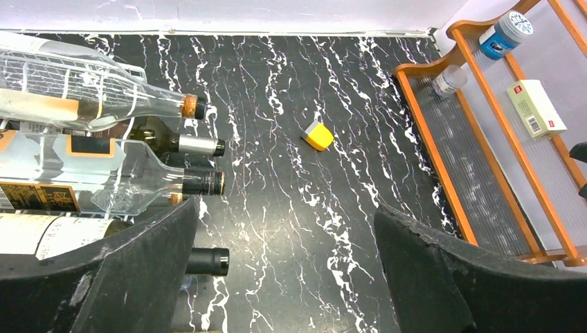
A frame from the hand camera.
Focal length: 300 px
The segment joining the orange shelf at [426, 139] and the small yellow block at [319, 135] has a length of 26.2 centimeters.
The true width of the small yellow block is 5.4 centimeters.
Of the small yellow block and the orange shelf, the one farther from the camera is the orange shelf.
